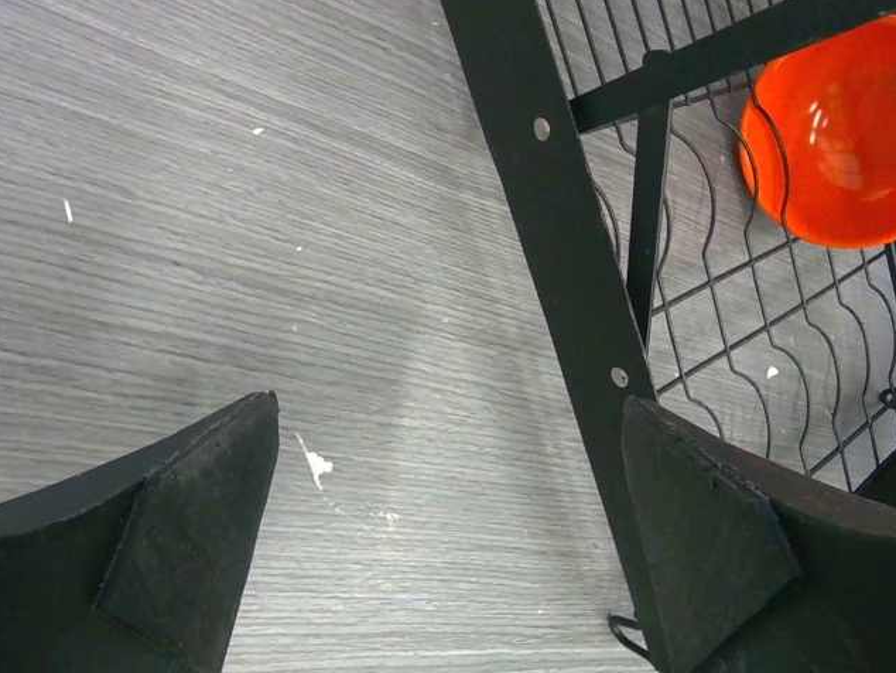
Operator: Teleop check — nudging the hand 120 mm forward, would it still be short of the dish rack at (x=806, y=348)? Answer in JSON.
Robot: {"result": true}
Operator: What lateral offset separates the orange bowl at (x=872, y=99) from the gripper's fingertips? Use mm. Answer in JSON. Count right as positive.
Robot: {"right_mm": 207}
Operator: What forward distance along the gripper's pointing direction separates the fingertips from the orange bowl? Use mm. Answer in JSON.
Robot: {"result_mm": 200}
